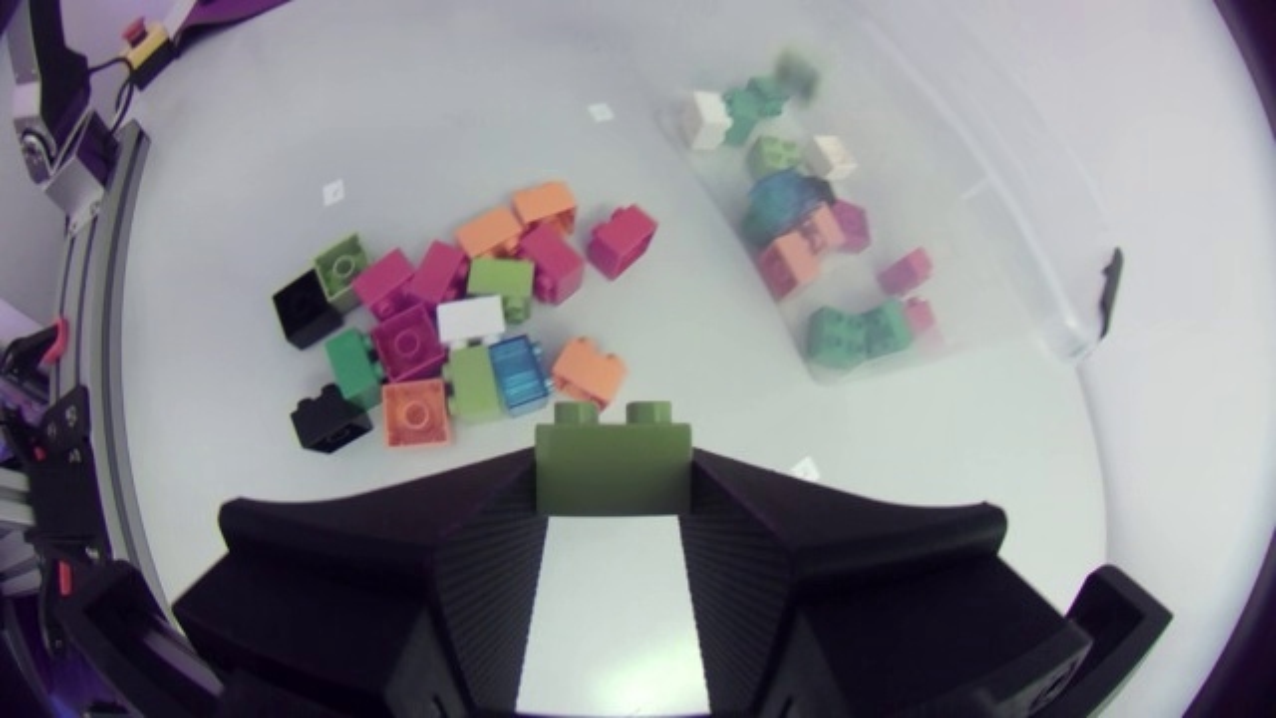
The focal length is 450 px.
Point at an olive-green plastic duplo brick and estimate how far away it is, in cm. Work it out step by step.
Location: (615, 443)
Edges: (535, 457), (690, 457)
Apparent size = 690 - 535 = 155 px
Physical size ≈ 3.3 cm
Distance = focal length * physical size / apparent size = 450 * 3.3 / 155 = 9.6 cm
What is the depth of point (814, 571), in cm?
3.8
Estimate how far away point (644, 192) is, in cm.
28.7
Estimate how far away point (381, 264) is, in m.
0.21
